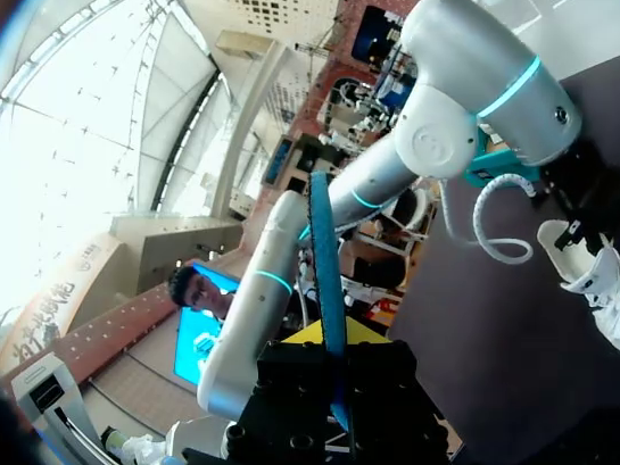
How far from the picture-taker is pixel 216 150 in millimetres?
7016

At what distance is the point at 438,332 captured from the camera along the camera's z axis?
59.7 cm

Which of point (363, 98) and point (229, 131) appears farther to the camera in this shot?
point (229, 131)

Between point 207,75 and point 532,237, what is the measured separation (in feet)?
27.908

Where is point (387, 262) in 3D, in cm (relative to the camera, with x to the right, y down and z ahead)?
(80.6, 31.3, 240.5)

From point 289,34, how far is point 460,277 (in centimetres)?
717.2

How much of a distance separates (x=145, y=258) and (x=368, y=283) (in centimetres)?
548.2

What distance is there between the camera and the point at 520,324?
1.068 feet

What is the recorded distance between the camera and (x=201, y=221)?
272.93 inches

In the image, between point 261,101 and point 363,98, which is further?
point 261,101

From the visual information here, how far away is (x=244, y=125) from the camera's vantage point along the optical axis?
6499 millimetres

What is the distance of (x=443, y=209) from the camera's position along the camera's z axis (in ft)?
2.710

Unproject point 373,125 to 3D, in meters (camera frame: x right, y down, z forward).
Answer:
(1.385, -2.416, 4.871)

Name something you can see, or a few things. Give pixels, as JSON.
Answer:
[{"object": "insole", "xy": [323, 258]}, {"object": "shoe", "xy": [614, 289]}]

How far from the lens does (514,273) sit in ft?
1.300

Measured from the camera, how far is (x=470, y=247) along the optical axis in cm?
60.3

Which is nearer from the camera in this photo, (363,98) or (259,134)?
(363,98)

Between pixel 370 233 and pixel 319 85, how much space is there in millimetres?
5235
